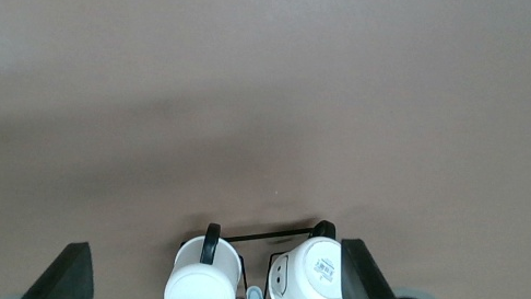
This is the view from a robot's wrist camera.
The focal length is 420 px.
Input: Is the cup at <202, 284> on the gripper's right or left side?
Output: Confirmed: left.
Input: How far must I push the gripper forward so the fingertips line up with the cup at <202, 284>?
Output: 31.5 centimeters from the fingertips.
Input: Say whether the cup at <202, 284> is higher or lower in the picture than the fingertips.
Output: In the picture, the cup at <202, 284> appears lower than the fingertips.
